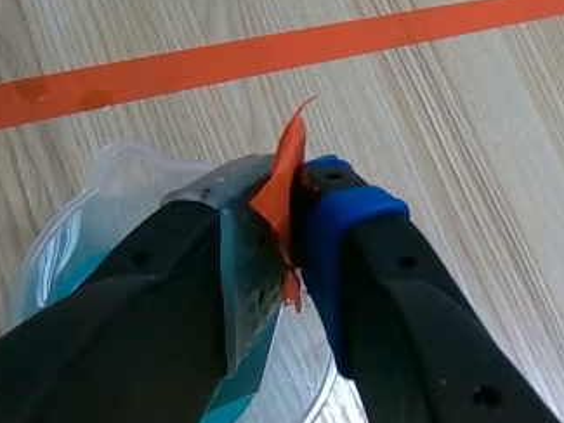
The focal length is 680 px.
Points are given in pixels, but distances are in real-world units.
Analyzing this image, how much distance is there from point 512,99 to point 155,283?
0.329 meters

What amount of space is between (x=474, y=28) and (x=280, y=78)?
128 millimetres

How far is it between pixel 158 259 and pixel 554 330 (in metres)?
0.294

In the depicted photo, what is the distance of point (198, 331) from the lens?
0.103 metres

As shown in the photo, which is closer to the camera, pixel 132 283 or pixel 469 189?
pixel 132 283

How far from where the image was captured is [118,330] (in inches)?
3.12

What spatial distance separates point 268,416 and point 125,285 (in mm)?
203

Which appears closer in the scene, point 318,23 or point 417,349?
point 417,349

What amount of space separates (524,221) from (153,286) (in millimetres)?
302

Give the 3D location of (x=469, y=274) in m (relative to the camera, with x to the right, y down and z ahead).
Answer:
(0.093, 0.032, 0.333)

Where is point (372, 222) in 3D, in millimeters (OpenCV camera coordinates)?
(14, 2, 104)

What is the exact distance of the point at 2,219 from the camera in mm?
279

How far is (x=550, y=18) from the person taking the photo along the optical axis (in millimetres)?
402

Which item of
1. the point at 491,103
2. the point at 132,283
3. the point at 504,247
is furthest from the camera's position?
the point at 491,103

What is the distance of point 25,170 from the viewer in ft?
0.941

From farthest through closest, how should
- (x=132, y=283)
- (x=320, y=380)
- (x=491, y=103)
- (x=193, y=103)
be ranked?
(x=491, y=103)
(x=193, y=103)
(x=320, y=380)
(x=132, y=283)

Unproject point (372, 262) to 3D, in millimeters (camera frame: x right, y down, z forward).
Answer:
(12, 7, 93)

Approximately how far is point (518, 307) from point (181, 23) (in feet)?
0.713

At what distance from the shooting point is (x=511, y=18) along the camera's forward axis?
391 millimetres

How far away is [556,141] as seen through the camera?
0.374 m

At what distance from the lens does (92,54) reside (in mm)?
310

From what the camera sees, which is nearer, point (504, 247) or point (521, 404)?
point (521, 404)

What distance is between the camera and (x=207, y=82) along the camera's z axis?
0.321 meters
